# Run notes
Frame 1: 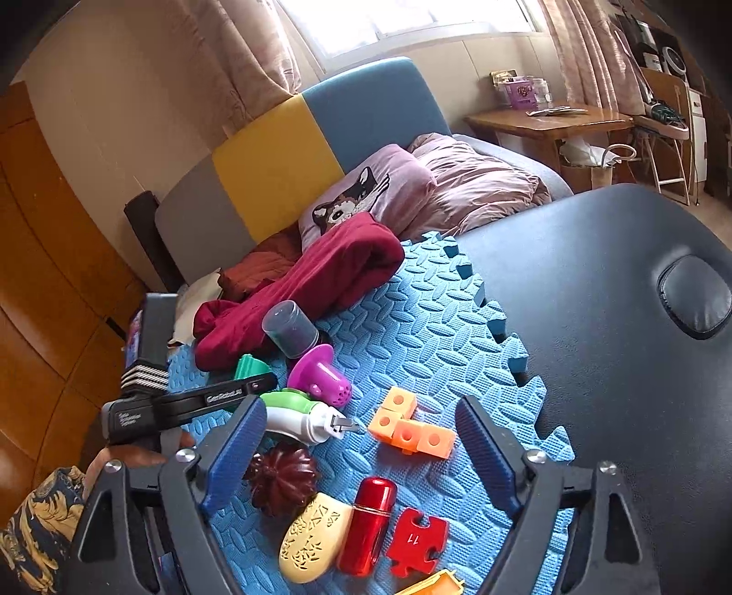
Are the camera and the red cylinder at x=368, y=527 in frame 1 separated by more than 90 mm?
yes
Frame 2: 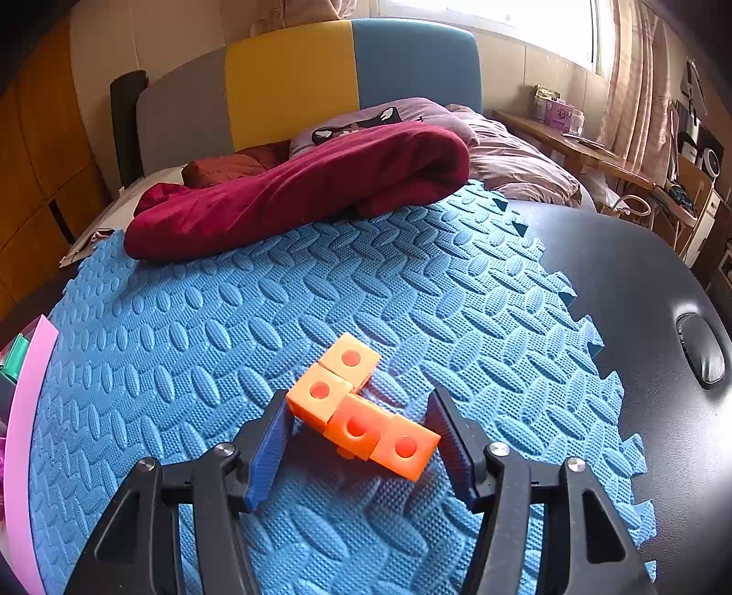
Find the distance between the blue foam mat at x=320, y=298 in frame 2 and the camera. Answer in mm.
171
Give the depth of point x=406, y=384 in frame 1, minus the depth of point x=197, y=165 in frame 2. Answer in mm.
-157
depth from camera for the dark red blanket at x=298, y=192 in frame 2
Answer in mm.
192
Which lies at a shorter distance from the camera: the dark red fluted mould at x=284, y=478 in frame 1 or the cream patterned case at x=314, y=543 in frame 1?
cream patterned case
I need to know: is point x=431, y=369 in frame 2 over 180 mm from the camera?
no
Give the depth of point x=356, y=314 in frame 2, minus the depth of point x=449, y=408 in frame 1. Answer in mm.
-40
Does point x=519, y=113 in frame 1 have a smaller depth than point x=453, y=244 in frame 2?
no
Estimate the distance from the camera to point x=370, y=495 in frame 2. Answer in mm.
99
